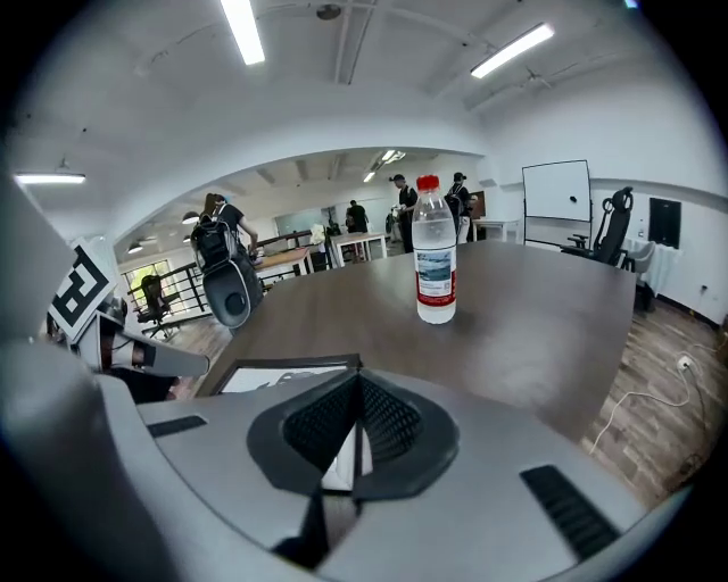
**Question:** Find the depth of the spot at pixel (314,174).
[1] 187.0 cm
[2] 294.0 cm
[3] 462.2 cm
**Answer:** 3

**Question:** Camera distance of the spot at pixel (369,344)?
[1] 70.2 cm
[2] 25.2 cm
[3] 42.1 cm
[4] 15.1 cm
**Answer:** 2

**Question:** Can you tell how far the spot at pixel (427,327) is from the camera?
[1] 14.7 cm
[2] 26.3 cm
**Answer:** 2

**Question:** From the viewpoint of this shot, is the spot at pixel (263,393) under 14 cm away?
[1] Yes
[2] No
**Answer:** 1

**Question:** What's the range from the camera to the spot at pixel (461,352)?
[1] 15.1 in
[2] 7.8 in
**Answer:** 2

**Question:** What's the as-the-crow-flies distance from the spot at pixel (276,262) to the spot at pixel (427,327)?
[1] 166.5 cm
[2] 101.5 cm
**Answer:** 1

